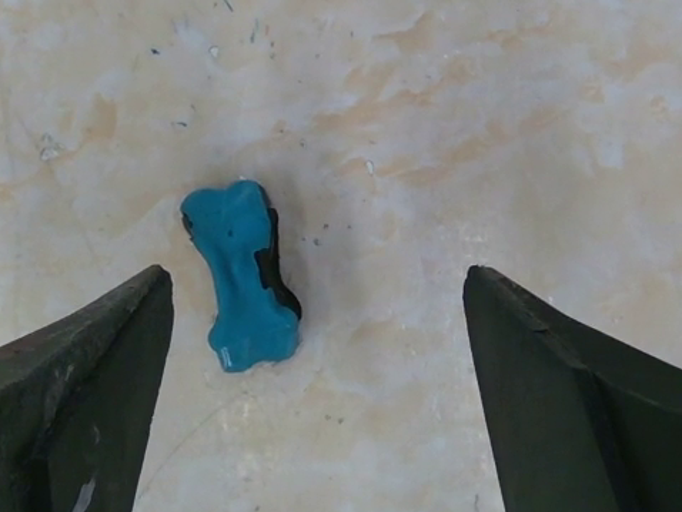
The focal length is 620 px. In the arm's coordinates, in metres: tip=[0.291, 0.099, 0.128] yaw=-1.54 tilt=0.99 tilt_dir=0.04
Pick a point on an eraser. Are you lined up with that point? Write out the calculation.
Eraser: at (241, 274)
Going straight down, the gripper lands at: (331, 272)
Gap right in the picture ~ -0.035 m
Gap up in the picture ~ -0.001 m
Picture right, in the arm's axes = (cos(yaw), sin(yaw)) = (cos(-1.54), sin(-1.54)) = (0.031, -1.000)
Picture up, in the arm's axes = (-sin(yaw), cos(yaw)) = (1.000, 0.031)
Move = gap right * picture right + gap up * picture up = -0.035 * (0.031, -1.000) + (-0.001) * (1.000, 0.031) = (-0.002, 0.035) m
New position = tip + move = (0.291, 0.099) + (-0.002, 0.035) = (0.289, 0.134) m
Length of the move = sqrt((-0.002)**2 + 0.035**2) = 0.035 m
Lined up (within 0.02 m)? 0.035 >= 0.02, so no
